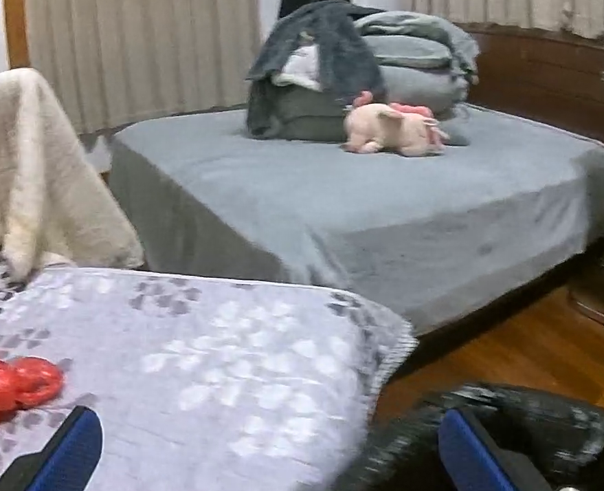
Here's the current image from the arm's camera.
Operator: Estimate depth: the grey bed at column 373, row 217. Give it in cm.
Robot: 78.4 cm
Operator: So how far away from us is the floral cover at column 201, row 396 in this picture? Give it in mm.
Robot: 315 mm
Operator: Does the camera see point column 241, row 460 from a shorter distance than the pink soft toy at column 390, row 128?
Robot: yes
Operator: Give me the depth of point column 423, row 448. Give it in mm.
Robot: 236 mm
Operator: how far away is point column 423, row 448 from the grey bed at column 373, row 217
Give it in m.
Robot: 0.579 m
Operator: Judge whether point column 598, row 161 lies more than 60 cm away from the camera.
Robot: yes
